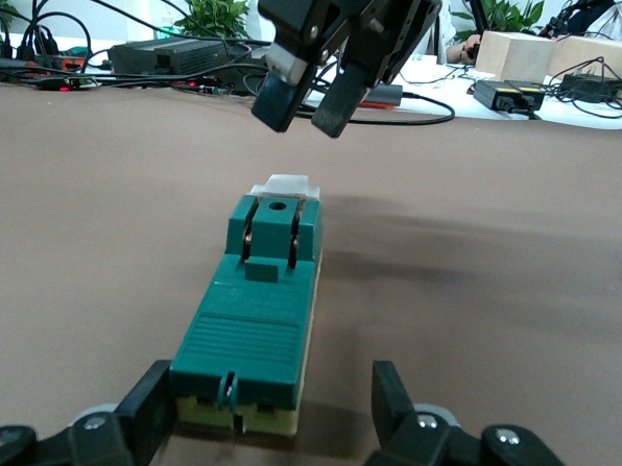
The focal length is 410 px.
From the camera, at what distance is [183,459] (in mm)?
135

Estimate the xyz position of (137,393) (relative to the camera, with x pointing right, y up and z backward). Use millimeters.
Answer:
(-55, -51, -126)

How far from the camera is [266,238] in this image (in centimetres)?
18.6

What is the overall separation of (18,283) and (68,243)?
1.63 inches

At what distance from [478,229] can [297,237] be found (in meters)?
0.161

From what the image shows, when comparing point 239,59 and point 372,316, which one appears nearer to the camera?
point 372,316

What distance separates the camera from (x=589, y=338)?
0.198m

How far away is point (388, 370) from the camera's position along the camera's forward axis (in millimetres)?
141

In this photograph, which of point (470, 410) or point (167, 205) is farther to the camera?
point (167, 205)

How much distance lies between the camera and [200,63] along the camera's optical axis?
27.25 inches

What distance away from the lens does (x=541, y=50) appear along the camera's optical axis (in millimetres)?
899

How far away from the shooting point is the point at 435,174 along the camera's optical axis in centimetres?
37.9

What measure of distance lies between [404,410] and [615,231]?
27.0 cm

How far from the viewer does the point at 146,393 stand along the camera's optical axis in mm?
126

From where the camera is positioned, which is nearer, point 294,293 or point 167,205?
point 294,293

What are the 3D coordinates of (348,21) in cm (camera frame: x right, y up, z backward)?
(1.9, 11.1, -21.3)

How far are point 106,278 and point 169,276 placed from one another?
0.033 metres

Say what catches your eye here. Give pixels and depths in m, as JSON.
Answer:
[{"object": "switch", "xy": [264, 311], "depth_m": 0.158}]
